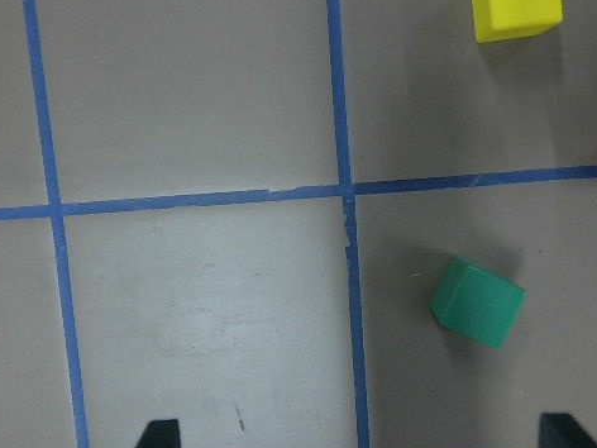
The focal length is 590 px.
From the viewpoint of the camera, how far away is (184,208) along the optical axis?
0.480m

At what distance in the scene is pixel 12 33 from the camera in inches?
18.43

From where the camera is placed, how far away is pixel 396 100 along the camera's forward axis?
0.463m

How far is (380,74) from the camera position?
1.511ft

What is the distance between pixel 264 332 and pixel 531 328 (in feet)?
0.724

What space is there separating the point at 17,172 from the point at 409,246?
12.80 inches

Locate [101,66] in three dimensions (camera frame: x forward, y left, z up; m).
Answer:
(0.469, 0.156, 0.125)

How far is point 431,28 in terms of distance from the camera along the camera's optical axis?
1.492ft

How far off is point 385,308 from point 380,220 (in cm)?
7.3

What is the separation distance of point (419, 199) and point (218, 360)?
0.702ft

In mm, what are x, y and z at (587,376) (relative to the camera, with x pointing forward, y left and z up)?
(485, -241, -127)

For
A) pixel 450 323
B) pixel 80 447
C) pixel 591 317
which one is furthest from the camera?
pixel 80 447

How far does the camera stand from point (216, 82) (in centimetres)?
46.7

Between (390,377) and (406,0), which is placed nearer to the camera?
(406,0)

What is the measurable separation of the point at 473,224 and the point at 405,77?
0.426ft

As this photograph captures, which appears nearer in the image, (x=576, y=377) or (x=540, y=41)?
(x=540, y=41)

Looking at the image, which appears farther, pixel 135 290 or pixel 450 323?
pixel 135 290

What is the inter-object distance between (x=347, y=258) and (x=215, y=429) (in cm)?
18.5

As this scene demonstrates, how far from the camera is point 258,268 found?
1.588 feet

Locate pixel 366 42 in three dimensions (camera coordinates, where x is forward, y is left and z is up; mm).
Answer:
(458, -53, 142)

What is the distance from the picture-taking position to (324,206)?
47.5 centimetres

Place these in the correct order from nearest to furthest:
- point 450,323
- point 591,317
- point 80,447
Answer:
point 450,323 < point 591,317 < point 80,447

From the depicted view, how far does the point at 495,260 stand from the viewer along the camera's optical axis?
18.72 inches
